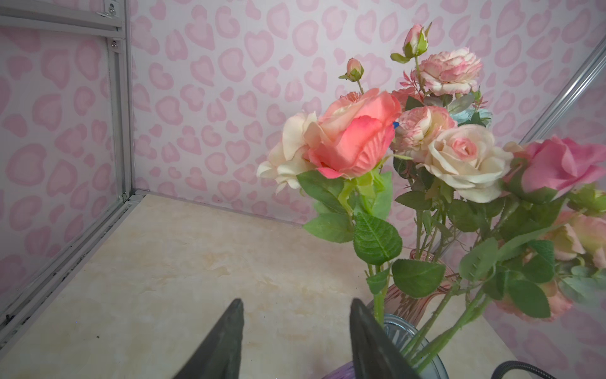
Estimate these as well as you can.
The side offset from the fingertips to the bloom @ (464, 159) works out to 17.5 cm to the right.
In the pointing direction, the distance still to close between the jaws and the bloom @ (464, 159) is 14.7 cm.
Viewed through the wrist-mounted camera, the bloom @ (464, 159) is displaced vertically from the gripper's boresight by 1.3 cm up.
